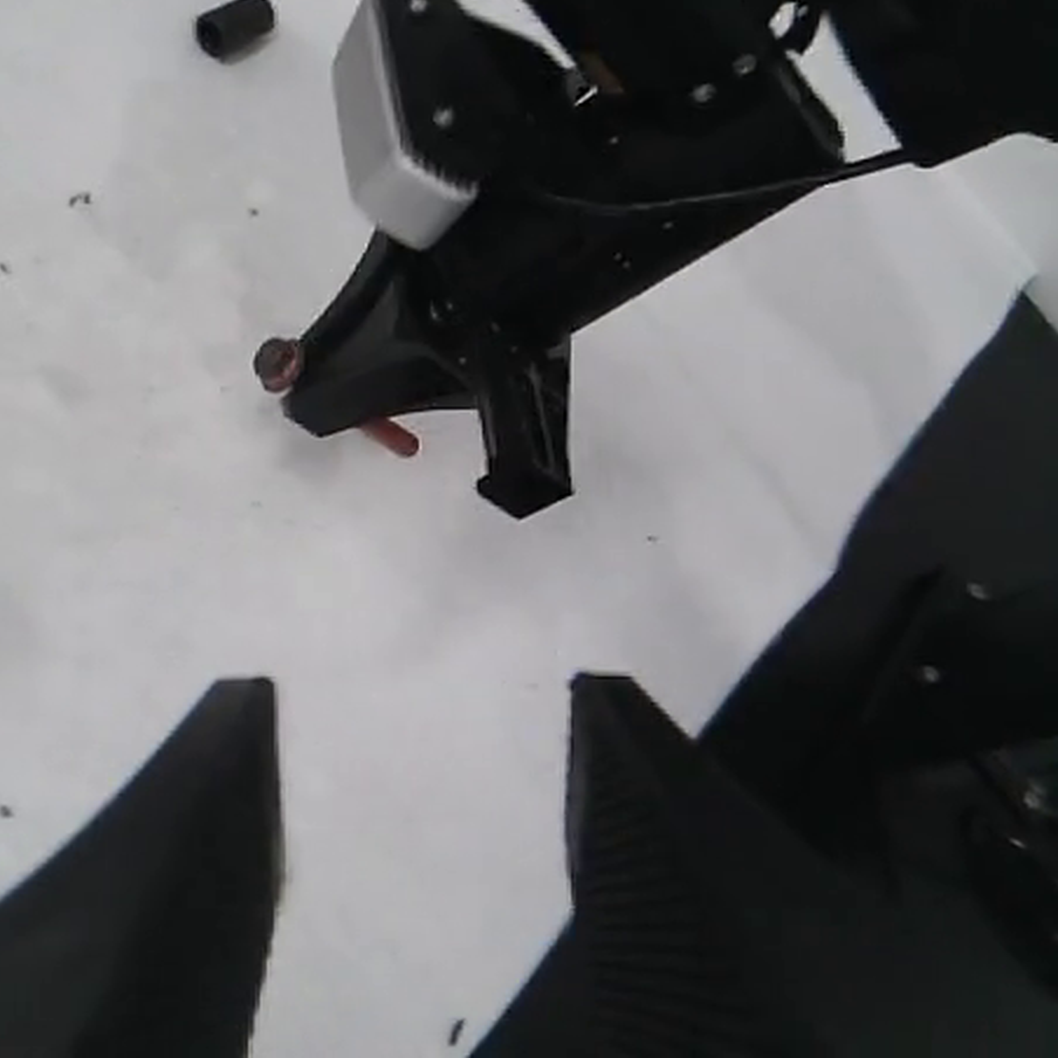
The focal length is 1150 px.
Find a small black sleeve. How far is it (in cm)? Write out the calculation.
Location: (235, 24)
Endpoints: (224, 3), (249, 53)
Apparent size = sqrt((249 - 224)^2 + (53 - 3)^2) = 56 px
Physical size ≈ 2.5 cm
Distance = focal length * physical size / apparent size = 1150 * 2.5 / 56 = 51.3 cm
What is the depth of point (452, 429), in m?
0.47
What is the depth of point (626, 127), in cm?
27.8
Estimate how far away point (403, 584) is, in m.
0.43
